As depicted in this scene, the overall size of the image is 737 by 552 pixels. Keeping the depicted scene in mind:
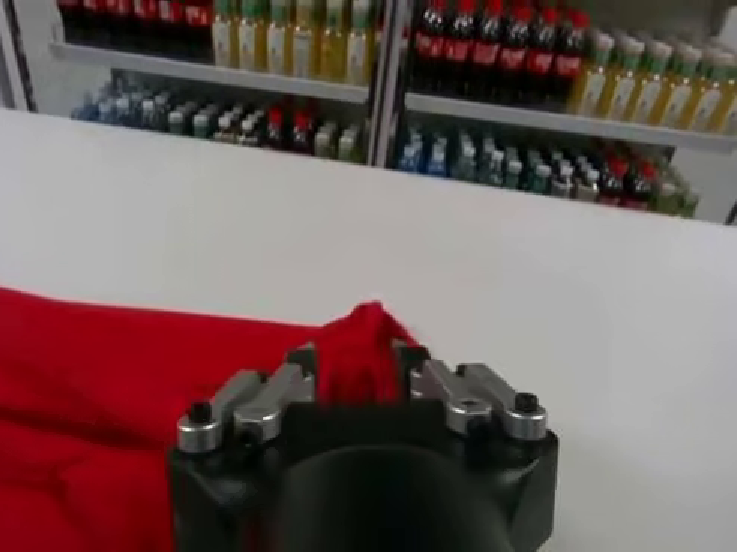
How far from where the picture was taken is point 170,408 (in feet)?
0.876

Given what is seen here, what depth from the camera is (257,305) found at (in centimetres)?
36.0

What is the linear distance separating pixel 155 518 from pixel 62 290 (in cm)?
20.0

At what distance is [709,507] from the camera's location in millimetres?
263

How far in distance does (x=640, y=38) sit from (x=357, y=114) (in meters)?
0.804

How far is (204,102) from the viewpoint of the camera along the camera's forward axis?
62.41 inches

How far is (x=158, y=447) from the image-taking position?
0.838 ft

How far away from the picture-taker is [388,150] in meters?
1.332

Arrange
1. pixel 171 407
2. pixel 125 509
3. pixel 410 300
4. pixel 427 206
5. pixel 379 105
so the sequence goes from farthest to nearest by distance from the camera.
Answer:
pixel 379 105, pixel 427 206, pixel 410 300, pixel 171 407, pixel 125 509

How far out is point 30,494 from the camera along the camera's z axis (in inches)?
8.97

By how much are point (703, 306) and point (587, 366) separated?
0.163 meters

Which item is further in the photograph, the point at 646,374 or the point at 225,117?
the point at 225,117

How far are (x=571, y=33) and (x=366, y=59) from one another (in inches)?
20.28

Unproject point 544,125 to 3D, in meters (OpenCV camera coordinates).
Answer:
(0.463, -0.398, 1.318)

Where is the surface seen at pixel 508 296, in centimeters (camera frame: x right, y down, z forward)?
(11.5, 1.7, 41.0)

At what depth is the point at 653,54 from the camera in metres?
1.236

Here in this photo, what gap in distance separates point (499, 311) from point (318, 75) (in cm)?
114.0

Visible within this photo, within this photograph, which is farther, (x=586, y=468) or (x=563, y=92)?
(x=563, y=92)

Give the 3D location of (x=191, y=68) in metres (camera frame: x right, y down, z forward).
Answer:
(-0.475, -0.556, 1.329)

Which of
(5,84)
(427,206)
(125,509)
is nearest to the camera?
(125,509)

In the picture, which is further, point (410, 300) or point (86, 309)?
point (410, 300)

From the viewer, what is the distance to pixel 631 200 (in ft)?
4.666

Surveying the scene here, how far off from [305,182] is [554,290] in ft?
0.925
